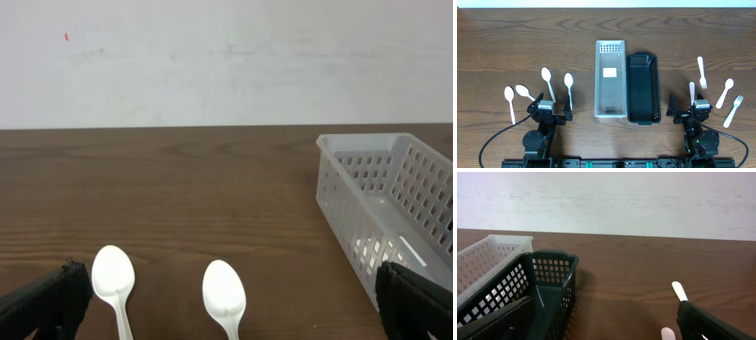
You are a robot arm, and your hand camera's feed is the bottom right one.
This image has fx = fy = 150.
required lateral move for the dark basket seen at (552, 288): Left
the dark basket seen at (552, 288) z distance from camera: 34.7 cm
